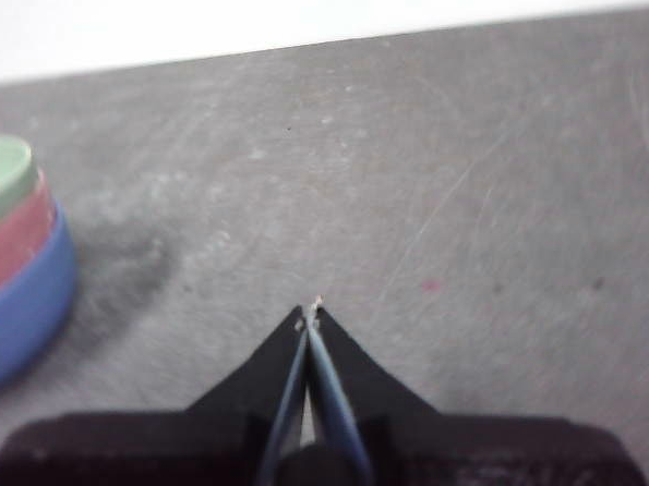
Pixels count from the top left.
Is the blue bowl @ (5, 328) right of the gripper or left of it? Answer: left
